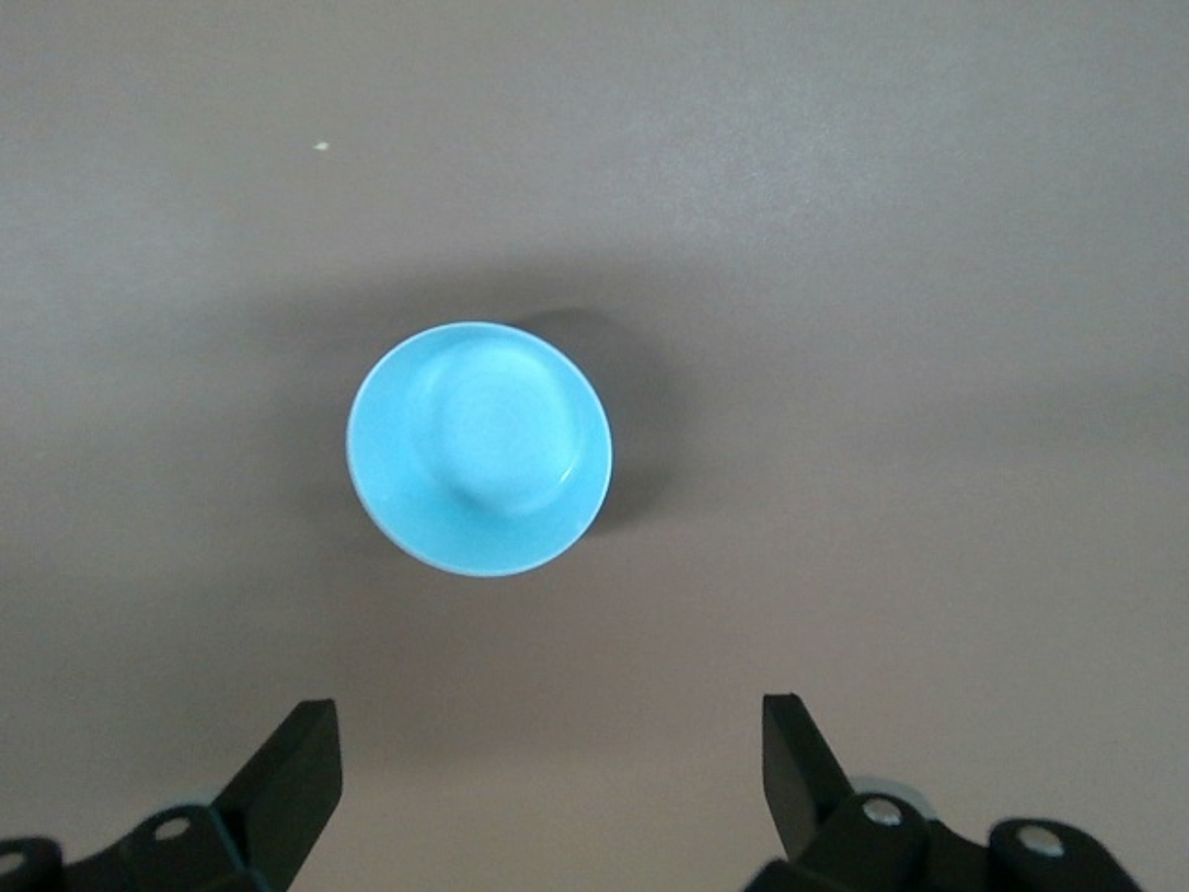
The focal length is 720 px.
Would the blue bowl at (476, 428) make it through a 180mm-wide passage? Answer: Yep.
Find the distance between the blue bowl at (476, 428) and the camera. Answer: Looks like 370mm.
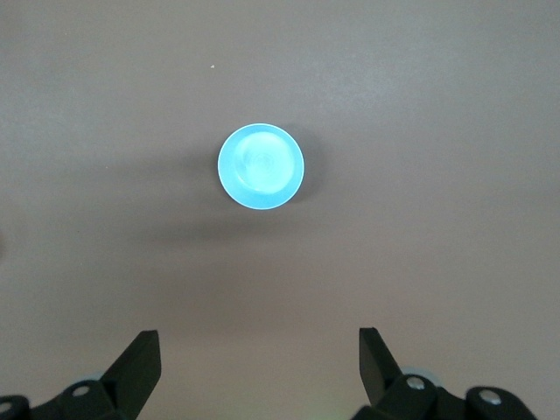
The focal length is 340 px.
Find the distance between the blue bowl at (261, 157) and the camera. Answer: Looks like 507mm.
